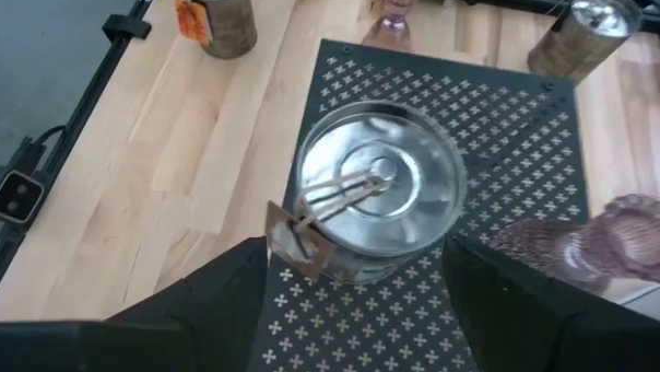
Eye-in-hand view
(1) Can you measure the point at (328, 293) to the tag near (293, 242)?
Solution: Roughly 7.3 centimetres in a straight line.
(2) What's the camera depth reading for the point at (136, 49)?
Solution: Estimated at 46.0 centimetres.
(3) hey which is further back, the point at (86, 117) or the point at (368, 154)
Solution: The point at (86, 117) is farther.
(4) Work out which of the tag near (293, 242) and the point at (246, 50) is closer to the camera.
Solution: The tag near (293, 242) is closest.
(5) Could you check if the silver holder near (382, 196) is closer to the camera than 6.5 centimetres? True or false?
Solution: false
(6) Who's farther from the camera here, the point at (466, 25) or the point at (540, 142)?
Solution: The point at (466, 25) lies farther out.
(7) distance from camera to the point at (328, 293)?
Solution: The depth is 22.3 centimetres.
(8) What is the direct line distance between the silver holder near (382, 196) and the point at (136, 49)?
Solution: Around 45.1 centimetres.
